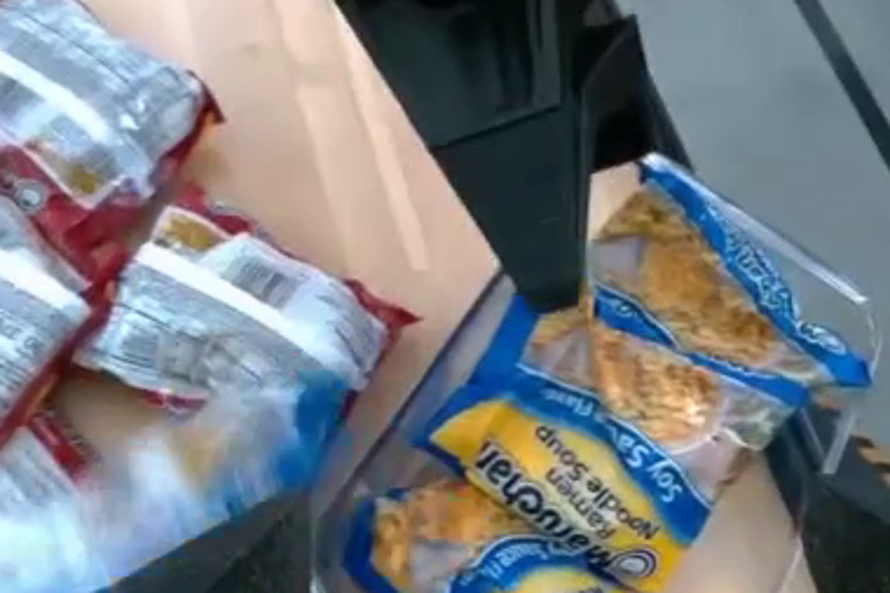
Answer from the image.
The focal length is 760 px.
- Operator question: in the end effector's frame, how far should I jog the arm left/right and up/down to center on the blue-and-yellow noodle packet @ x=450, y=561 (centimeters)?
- 2.3 centimeters left / 10.3 centimeters down
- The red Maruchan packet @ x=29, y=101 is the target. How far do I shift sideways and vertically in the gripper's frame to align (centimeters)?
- 22.0 centimeters left / 6.1 centimeters up
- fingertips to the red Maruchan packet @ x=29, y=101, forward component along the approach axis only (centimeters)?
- 27.6 centimeters
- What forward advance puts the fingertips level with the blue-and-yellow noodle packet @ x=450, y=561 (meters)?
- 0.151 meters
